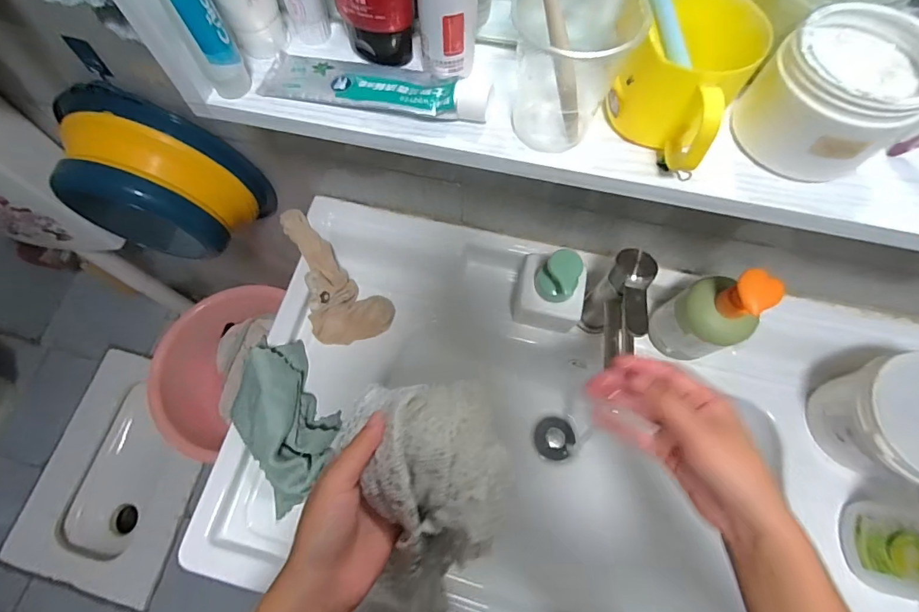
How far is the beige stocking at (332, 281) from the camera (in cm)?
62.8
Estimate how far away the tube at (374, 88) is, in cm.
32.8
